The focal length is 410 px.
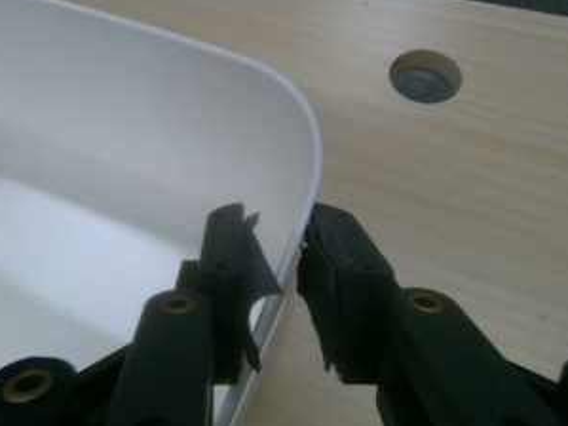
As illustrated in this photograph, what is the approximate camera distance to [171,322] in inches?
2.53

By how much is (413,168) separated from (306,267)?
204 mm

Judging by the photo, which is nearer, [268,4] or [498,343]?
[498,343]

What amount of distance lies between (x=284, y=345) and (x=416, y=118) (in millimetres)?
175

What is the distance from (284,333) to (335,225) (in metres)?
0.157

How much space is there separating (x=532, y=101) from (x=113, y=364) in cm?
31.7

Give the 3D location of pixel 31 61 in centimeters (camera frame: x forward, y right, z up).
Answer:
(19.5, -12.8, 7.7)

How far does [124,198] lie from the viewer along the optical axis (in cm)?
25.4

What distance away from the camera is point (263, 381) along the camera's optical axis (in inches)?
8.83

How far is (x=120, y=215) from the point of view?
10.13 inches

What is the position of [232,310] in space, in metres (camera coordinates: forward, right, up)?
(0.077, -0.010, -0.018)

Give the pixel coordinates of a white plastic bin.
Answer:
(73, 153)

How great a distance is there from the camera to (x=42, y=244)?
25.4 cm

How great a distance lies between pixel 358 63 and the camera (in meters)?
0.312

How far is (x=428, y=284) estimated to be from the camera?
246 mm

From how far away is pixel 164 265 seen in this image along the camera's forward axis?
0.247 meters

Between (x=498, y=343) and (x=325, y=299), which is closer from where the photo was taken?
(x=325, y=299)

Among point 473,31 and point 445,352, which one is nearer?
point 445,352
